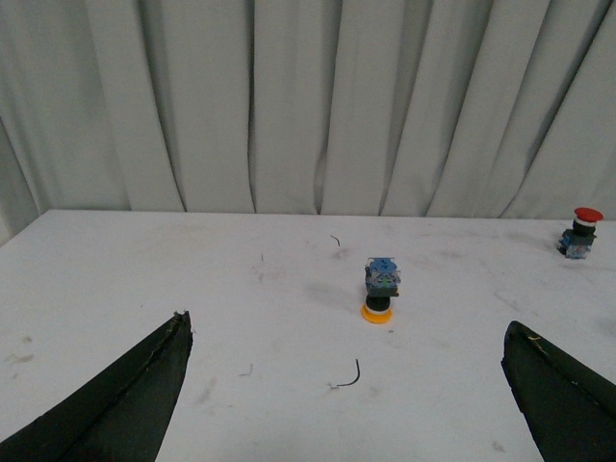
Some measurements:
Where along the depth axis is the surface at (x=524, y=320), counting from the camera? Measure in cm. 48.4 cm
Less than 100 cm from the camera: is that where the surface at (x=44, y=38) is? yes
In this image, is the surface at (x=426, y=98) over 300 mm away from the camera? yes
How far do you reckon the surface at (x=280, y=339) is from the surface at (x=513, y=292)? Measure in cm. 33.2 cm
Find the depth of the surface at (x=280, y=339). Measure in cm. 44.0 cm
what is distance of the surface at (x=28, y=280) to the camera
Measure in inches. 20.3 in
